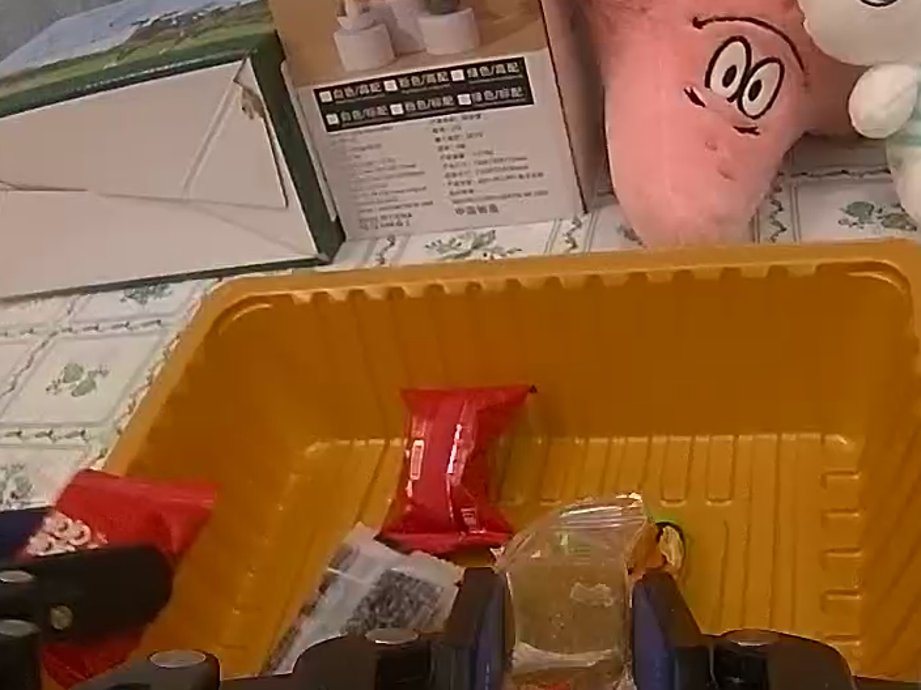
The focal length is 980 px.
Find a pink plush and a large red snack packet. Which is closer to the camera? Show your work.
Pink plush: at (711, 68), depth ~ 42.9 cm
Large red snack packet: at (441, 505), depth ~ 31.5 cm
Compare the depths: 31.5 < 42.9
Closer: large red snack packet
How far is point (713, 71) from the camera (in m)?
0.429
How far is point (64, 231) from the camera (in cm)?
50.9
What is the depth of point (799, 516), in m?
0.310
